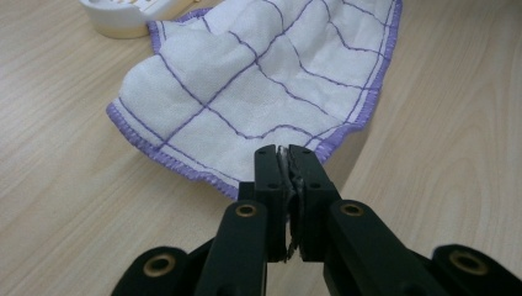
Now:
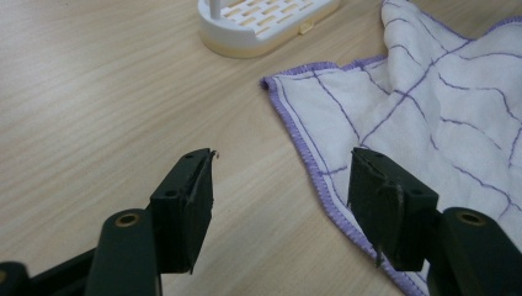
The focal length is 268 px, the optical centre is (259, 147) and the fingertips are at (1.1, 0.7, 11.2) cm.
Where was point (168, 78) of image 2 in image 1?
[62, 71]
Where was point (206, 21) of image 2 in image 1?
[86, 6]
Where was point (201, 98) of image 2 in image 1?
[98, 83]
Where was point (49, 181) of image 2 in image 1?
out of view
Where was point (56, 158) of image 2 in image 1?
out of view
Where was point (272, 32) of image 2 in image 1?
[161, 4]
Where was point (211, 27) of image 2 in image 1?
[93, 12]
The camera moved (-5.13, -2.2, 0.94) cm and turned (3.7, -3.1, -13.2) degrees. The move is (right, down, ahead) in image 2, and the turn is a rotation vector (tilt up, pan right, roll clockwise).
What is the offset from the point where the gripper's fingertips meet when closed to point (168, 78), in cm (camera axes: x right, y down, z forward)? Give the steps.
Match in image 1: (62, 71)
Lens distortion: small
With the camera's turn undone = (62, 71) rotated by (-3.7, 3.1, 13.2) degrees = (106, 53)
Disparity in x = 106 − 168 = -62 px
Pixels from centre = 106 − 259 = -153 px
Depth = (focal length × move right − pixels from centre × move ahead) / disparity = (268 × (-5.13) − (-153) × 0.94) / (-62) = (-1374.84 − (-143.82)) / (-62) = -1231.02 / (-62) = 19.9 cm
Right of the camera = (x − centre x) × depth / focal length = (168 − 259) × 19.9 / 268 = -6.8 cm
Down from the camera = (y − centre y) × depth / focal length = (78 − 147) × 19.9 / 268 = -5.1 cm
From the fingertips = (right, down, depth) − fingertips = (-6.8, -5.1, 19.9) − (1.1, 0.7, 11.2) = (-7.9, -5.8, 8.7) cm
Would closing now pinch that exact spot? no
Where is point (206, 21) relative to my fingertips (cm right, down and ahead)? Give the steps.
Match in image 1: (86, 6)
Lens distortion: small
With the camera's turn undone = (86, 6) rotated by (-3.7, 3.1, 13.2) degrees = (143, -1)
Disparity in x = 143 − 206 = -63 px
Pixels from centre = 143 − 259 = -116 px
Depth = (focal length × move right − pixels from centre × move ahead) / disparity = (268 × (-5.13) − (-116) × 0.94) / (-63) = (-1374.84 − (-109.04)) / (-63) = -1265.8 / (-63) = 20.1 cm
Right of the camera = (x − centre x) × depth / focal length = (206 − 259) × 20.1 / 268 = -4.0 cm
Down from the camera = (y − centre y) × depth / focal length = (21 − 147) × 20.1 / 268 = -9.5 cm
From the fingertips = (right, down, depth) − fingertips = (-4.0, -9.5, 20.1) − (1.1, 0.7, 11.2) = (-5.1, -10.2, 8.9) cm
Would closing now pinch that exact spot? no
